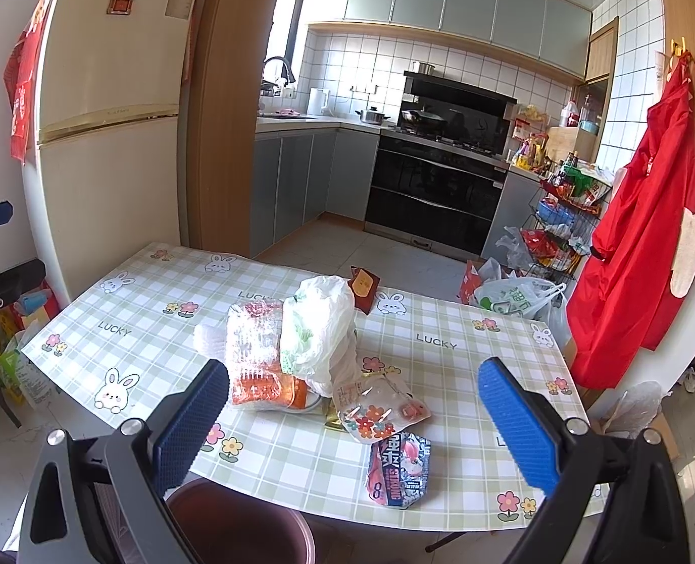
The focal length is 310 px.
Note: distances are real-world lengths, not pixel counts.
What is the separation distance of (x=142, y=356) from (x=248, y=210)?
35.26 inches

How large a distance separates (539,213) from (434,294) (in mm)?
770

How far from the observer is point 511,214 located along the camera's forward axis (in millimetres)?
1876

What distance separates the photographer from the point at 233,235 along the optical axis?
1.221 metres

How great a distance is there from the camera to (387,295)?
0.795m

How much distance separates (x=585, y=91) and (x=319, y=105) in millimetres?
2183

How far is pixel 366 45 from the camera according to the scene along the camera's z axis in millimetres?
2136

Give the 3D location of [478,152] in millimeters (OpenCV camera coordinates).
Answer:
(914, -908, 1905)

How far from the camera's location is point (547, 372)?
23.80 inches

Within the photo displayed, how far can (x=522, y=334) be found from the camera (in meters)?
0.722

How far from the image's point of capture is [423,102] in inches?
84.52

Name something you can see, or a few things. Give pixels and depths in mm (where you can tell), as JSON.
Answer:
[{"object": "wire rack", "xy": [566, 215]}, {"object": "crumpled white bag", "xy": [321, 330], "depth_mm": 382}, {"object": "red apron", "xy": [647, 234]}, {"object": "silver-red snack packet", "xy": [397, 466], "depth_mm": 380}, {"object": "clear plastic clamshell", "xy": [258, 356]}, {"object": "small red packet", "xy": [364, 283], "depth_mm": 770}]

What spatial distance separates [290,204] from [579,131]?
182.6 cm

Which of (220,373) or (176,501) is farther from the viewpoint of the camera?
(176,501)

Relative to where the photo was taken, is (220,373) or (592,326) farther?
(592,326)

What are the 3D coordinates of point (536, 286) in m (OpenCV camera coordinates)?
(0.912, 0.027, 1.307)

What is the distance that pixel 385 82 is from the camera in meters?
2.269

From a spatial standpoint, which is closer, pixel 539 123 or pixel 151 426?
pixel 151 426
